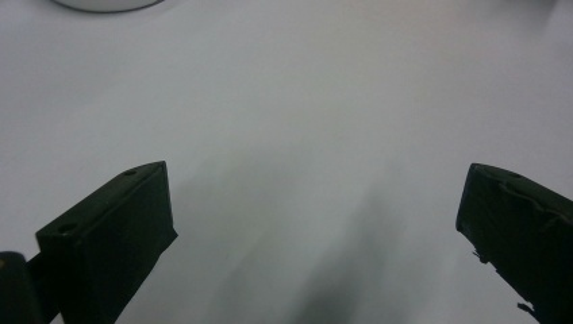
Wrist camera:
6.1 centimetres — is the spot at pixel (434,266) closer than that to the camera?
No
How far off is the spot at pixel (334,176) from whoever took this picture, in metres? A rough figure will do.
It's about 0.16 metres away.
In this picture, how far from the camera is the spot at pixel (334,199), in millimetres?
The camera is 152 millimetres from the spot at pixel (334,199).
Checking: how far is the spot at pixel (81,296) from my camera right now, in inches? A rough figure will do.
The camera is 2 inches from the spot at pixel (81,296).
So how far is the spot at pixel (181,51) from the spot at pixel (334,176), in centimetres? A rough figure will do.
About 14 centimetres.
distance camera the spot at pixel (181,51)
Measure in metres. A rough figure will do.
The spot at pixel (181,51) sits about 0.20 metres away.
